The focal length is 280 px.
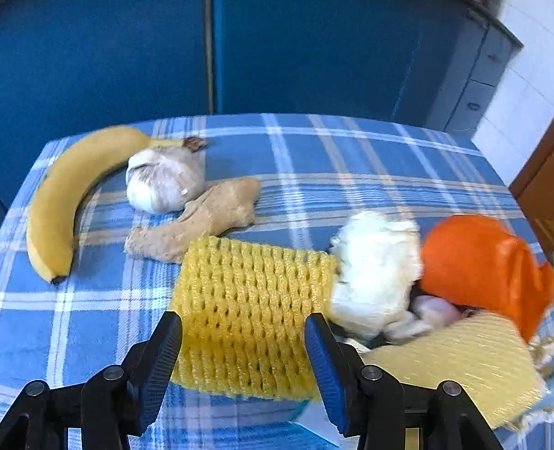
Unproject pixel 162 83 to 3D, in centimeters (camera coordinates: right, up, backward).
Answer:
(-15.1, 19.8, -32.8)

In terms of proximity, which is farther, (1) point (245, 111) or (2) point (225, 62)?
(1) point (245, 111)

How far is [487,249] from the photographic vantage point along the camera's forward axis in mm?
108

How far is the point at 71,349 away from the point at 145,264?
0.07 meters

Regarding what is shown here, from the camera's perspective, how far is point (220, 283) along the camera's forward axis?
12.7 cm

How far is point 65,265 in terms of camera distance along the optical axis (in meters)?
0.13

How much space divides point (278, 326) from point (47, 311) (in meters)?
0.14

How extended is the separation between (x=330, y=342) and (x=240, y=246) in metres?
0.07

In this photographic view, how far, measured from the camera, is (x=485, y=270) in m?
0.10

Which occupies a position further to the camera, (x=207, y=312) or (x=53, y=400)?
(x=207, y=312)

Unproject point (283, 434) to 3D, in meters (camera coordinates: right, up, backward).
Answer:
(0.006, -0.101, -0.109)

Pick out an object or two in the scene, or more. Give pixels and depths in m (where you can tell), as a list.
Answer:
- yellow foam net [252,304]
- checked tabletop [297,153]: 0.232 m

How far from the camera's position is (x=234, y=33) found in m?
0.32

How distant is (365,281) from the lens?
12.4cm

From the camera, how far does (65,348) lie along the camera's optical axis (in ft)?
0.38

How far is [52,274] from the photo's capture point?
123mm

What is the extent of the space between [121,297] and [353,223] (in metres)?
0.14
